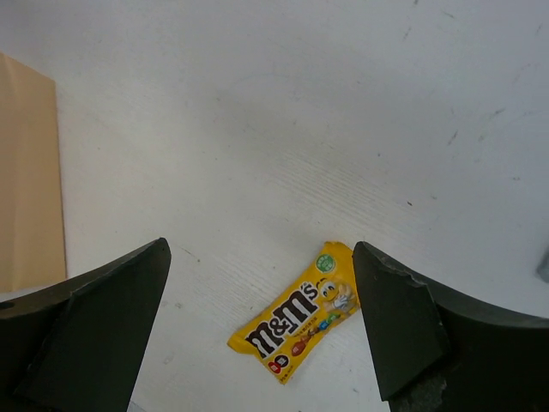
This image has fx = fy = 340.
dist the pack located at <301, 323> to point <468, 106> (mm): 240
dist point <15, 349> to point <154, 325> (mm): 286
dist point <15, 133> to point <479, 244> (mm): 406
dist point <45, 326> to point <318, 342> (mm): 268
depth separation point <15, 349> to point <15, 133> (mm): 216
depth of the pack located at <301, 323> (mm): 286
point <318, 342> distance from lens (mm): 305
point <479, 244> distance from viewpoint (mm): 290
